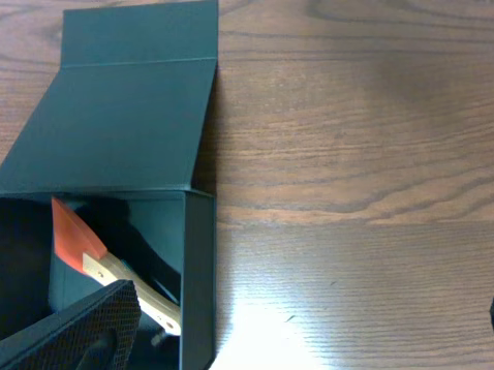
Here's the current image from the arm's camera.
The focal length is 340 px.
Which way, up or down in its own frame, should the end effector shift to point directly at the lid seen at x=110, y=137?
It's down.
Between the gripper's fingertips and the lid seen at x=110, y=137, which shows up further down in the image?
In the image, the gripper's fingertips appear further down.
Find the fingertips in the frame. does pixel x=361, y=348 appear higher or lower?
In the frame, pixel x=361, y=348 appears lower than the fingertips.
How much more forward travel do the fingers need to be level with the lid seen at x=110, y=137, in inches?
10.3 in forward.
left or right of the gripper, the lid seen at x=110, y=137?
From what I can see, left.
